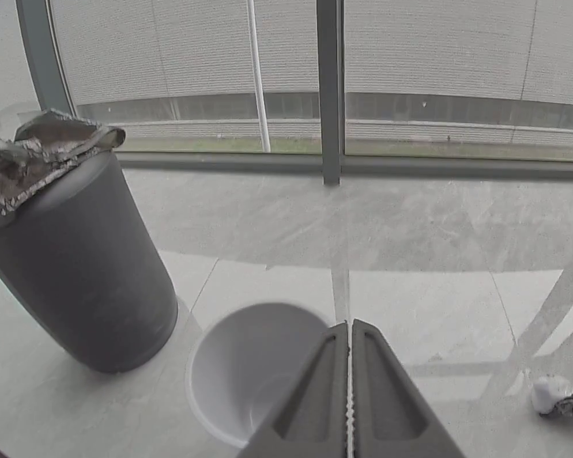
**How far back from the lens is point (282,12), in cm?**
About 93.2 cm.

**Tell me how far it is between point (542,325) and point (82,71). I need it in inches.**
That's roughly 85.2 in.

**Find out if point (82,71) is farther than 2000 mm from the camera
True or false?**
false

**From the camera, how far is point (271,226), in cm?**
Roughly 100.5 cm from the viewpoint.

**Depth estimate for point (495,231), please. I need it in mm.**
I'd estimate 808 mm.

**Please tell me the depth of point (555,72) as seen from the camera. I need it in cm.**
77.6 cm from the camera.

